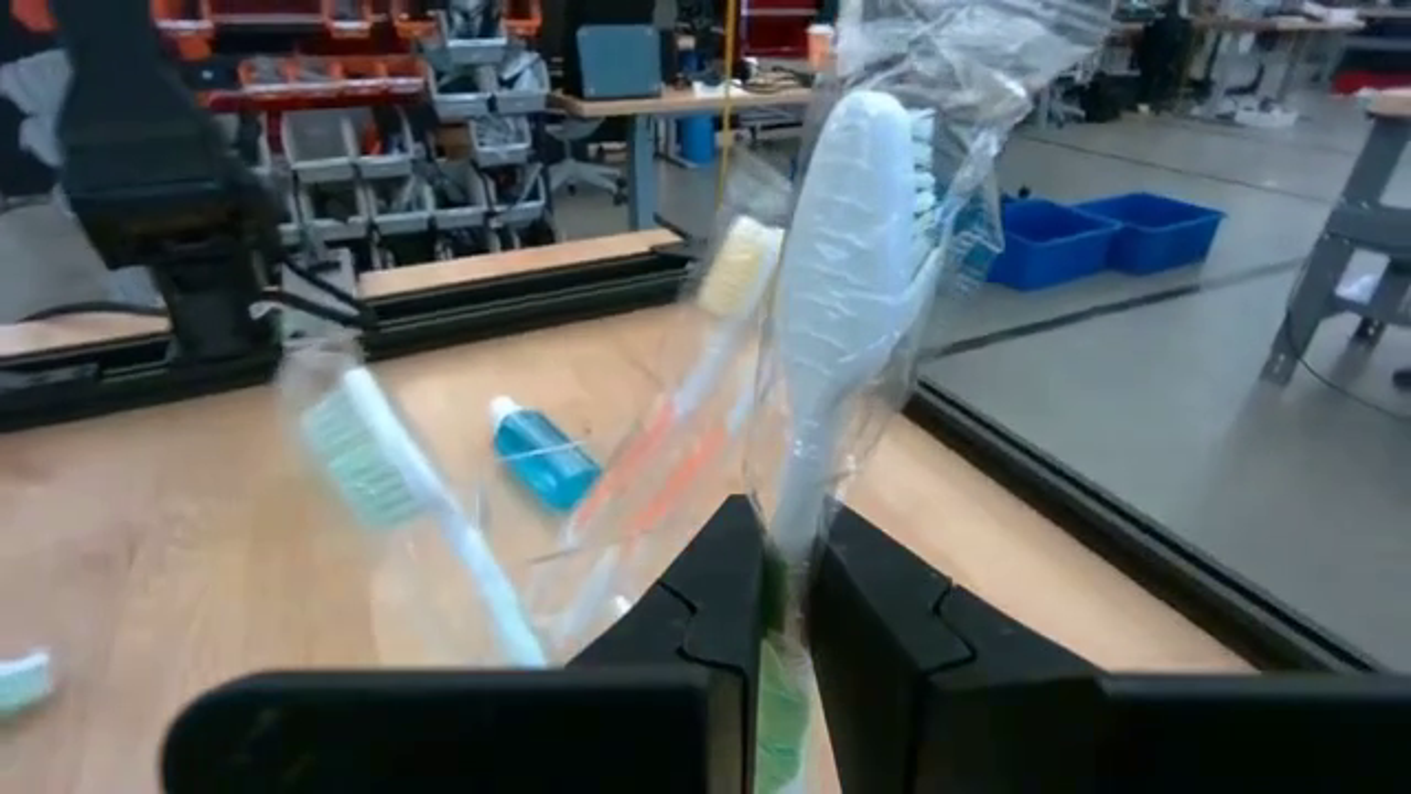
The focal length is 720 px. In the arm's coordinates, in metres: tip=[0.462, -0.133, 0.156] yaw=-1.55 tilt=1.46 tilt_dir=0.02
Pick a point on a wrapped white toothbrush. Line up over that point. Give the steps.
Wrapped white toothbrush: at (847, 263)
Going straight down, the gripper lands at: (778, 522)
Error right in the picture ~ 0.007 m
Error up in the picture ~ -0.005 m (measured parallel to the ground, though from here the point appears above the landing spot)
Picture right, in the arm's axes = (cos(yaw), sin(yaw)) = (cos(-1.55), sin(-1.55)) = (0.021, -1.000)
Picture up, in the arm's axes = (-sin(yaw), cos(yaw)) = (1.000, 0.021)
Move = error right * picture right + error up * picture up = 0.007 * (0.021, -1.000) + (-0.005) * (1.000, 0.021) = (-0.005, -0.007) m
Goal = tip + move = (0.462, -0.133) + (-0.005, -0.007) = (0.457, -0.140) m
Length of the move = sqrt((-0.005)**2 + (-0.007)**2) = 0.009 m
Already lined up (within 0.02 m)? 0.009 < 0.02, so yes
